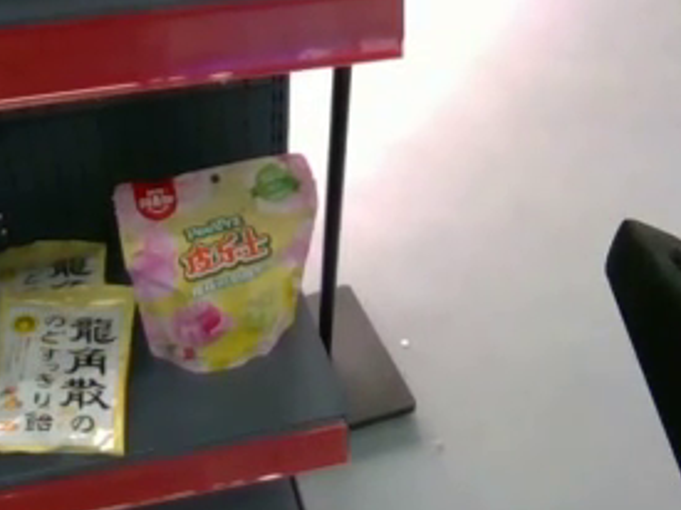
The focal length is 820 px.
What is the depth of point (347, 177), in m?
1.852
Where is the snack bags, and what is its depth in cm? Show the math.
Pixel: (221, 266)
Endpoints: (135, 284), (308, 250)
Apparent span = √((308 - 135)² + (284 - 250)²) = 176 px
Real span ≈ 15.7 cm
Depth = focal length · real span / apparent span = 820 · 15.7 / 176 = 73.1 cm
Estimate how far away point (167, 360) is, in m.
0.798
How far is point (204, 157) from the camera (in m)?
0.880
